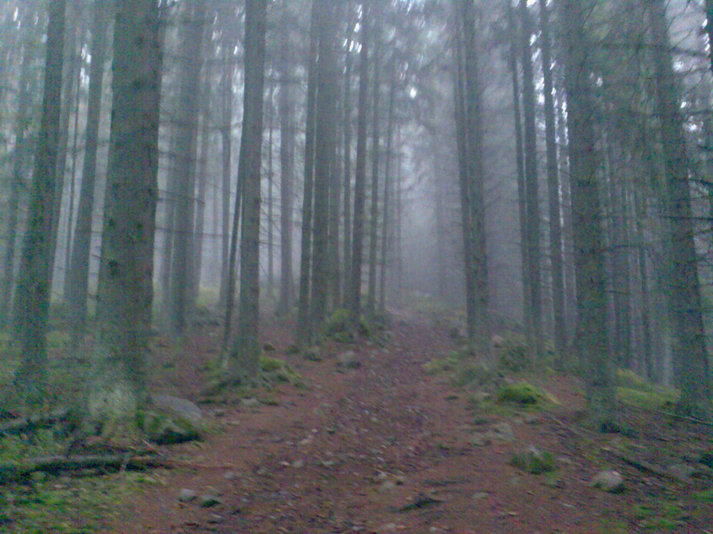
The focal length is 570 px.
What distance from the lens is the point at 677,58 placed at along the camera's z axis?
12.3 metres

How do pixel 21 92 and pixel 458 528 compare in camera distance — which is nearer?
pixel 458 528

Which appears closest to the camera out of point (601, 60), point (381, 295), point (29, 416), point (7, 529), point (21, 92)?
point (7, 529)

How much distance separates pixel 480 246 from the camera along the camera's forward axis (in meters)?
14.2

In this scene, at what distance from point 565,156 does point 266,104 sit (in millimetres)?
10636

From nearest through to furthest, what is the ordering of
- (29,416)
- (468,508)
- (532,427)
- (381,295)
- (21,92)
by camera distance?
(468,508), (29,416), (532,427), (21,92), (381,295)

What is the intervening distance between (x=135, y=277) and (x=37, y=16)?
1243 cm

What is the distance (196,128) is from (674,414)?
12.2 m

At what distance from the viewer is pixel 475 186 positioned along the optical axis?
1433 centimetres

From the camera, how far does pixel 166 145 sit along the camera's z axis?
2353 cm

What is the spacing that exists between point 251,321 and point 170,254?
840 centimetres

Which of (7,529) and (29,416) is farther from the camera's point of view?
(29,416)

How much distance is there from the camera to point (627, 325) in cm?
1764

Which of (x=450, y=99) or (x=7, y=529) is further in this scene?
(x=450, y=99)

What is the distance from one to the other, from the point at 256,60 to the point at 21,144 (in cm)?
659

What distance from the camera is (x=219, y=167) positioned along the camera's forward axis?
30734mm

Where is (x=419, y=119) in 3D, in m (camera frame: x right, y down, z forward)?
(2.40, -5.61, 21.84)

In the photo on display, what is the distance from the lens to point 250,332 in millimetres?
12031

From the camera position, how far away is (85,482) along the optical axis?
608 cm

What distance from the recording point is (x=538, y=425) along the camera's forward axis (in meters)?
9.34

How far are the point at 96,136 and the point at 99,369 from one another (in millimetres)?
8919

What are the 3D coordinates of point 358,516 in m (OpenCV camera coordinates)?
(0.02, 2.61, 6.00)

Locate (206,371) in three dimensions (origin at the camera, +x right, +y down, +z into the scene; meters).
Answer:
(-3.51, 2.45, 13.43)
